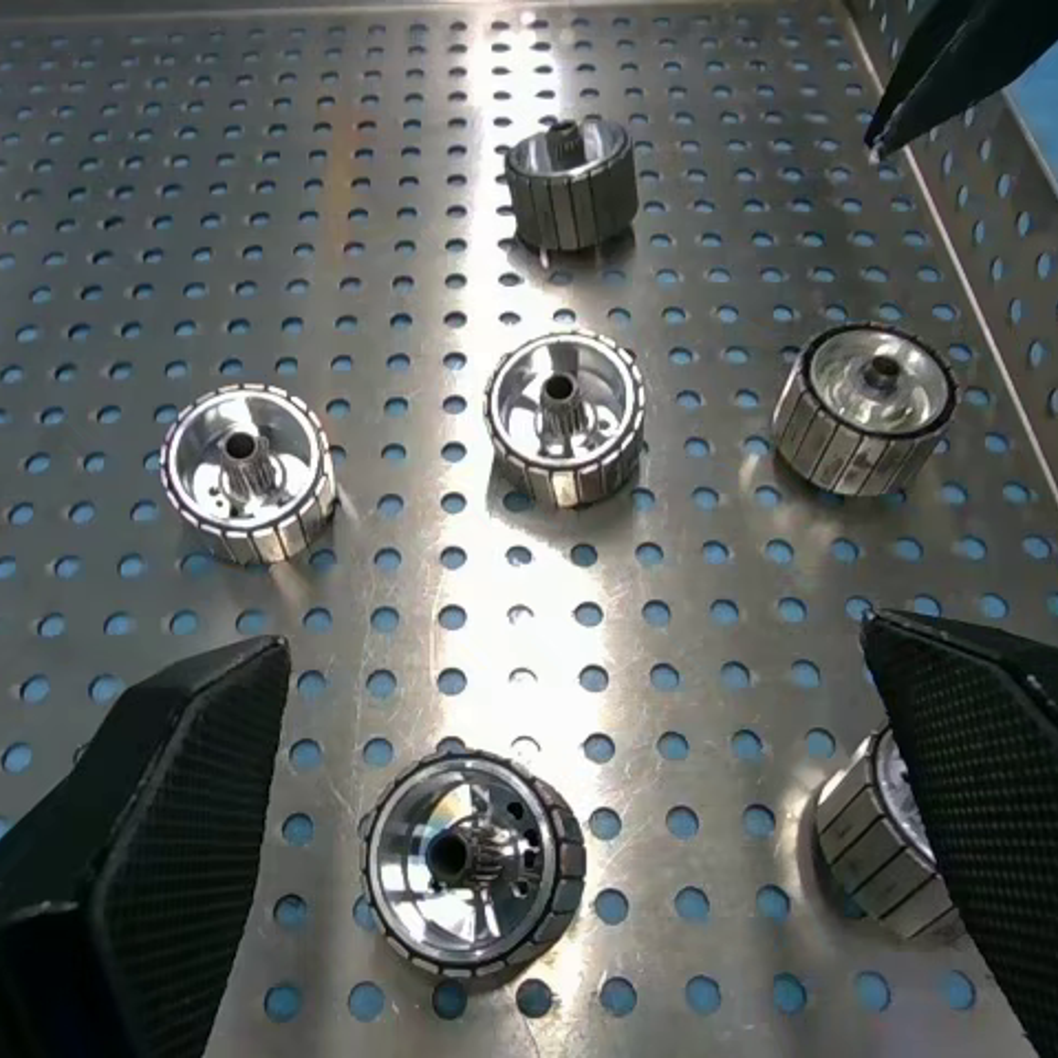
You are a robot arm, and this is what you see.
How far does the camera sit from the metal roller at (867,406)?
The metal roller at (867,406) appears at a camera distance of 19.4 centimeters.
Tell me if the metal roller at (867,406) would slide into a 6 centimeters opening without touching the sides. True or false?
true
